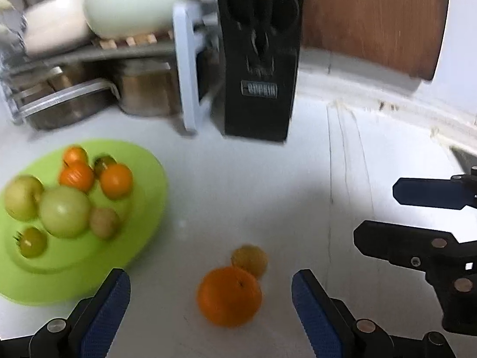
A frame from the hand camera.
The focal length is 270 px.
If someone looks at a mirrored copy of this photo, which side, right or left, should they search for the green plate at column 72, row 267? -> right
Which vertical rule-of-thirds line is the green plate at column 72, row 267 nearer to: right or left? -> left
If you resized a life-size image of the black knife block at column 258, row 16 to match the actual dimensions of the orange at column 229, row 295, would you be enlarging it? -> no
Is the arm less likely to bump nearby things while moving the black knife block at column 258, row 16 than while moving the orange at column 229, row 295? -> no
